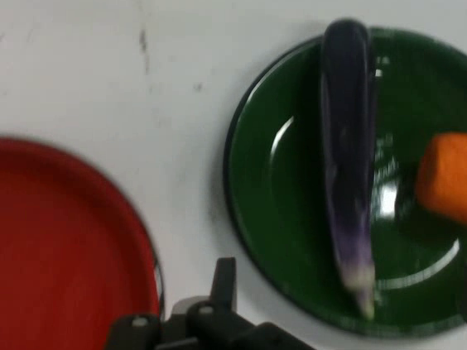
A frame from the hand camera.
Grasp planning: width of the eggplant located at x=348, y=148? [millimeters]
My estimate is 33 millimeters.

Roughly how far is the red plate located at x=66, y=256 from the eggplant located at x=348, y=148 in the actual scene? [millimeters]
Looks like 206 millimeters.

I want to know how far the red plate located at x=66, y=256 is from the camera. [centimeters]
Maybe 34.8 centimeters.

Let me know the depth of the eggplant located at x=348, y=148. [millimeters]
It's about 336 millimeters away.

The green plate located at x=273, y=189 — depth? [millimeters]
It's 367 millimeters away.

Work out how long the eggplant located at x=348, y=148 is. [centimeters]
I'd say 18.5 centimeters.

